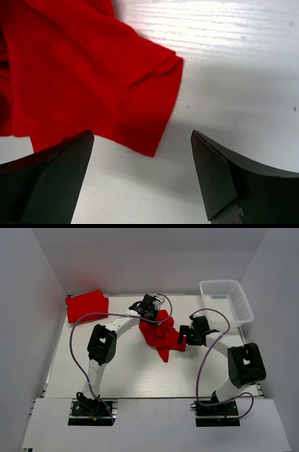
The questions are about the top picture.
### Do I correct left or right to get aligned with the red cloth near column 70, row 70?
left

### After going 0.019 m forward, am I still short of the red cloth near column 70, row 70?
Yes.

